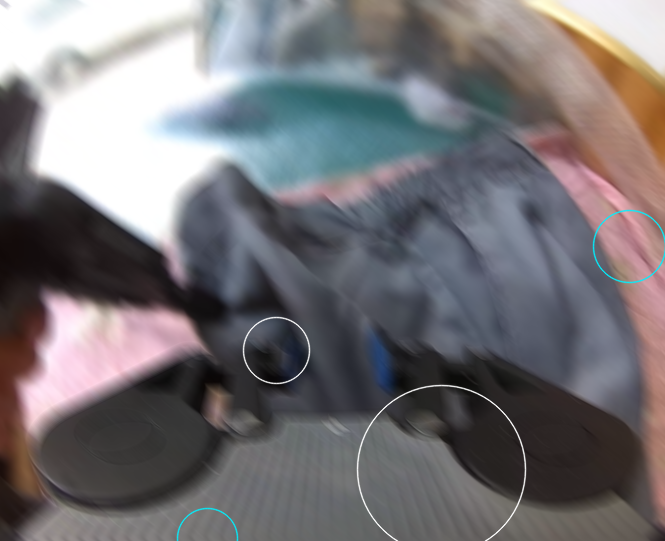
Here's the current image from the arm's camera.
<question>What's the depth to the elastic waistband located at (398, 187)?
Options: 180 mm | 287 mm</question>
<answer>287 mm</answer>
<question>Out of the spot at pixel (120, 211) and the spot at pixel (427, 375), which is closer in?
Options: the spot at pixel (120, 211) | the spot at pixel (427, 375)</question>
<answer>the spot at pixel (427, 375)</answer>
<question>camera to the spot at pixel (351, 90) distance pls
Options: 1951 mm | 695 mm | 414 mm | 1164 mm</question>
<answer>414 mm</answer>
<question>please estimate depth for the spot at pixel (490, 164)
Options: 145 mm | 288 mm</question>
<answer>288 mm</answer>
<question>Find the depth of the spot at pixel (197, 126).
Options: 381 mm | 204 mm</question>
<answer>381 mm</answer>
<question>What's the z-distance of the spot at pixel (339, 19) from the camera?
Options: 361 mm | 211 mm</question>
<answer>361 mm</answer>
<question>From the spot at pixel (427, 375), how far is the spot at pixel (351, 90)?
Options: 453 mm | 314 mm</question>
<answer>453 mm</answer>
